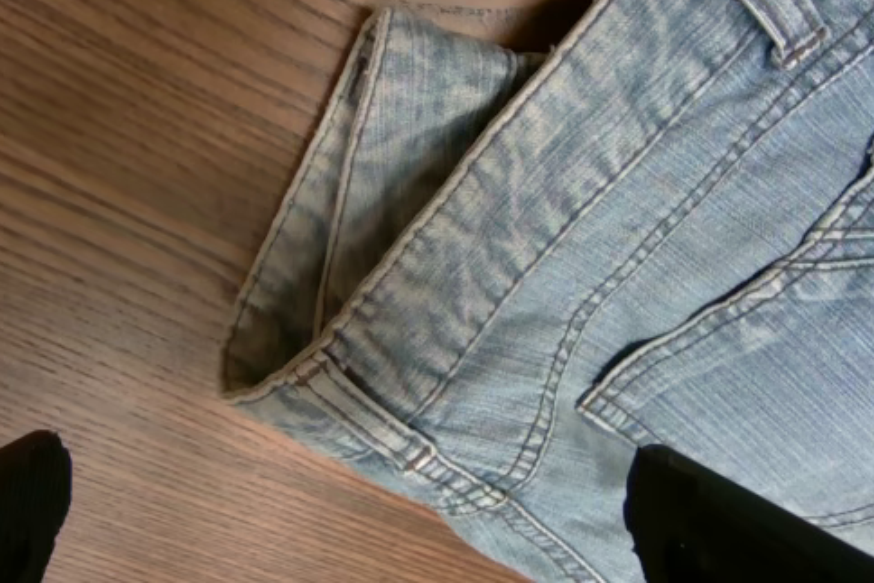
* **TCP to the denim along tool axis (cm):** 10
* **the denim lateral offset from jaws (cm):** right by 8
